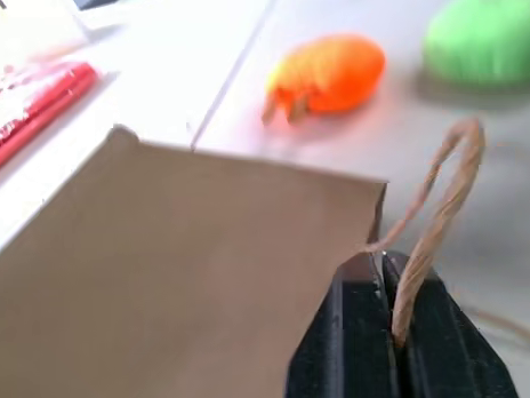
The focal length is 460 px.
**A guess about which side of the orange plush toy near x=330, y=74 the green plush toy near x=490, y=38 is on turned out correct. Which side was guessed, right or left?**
right

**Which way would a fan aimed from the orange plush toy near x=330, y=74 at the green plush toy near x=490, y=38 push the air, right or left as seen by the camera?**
right

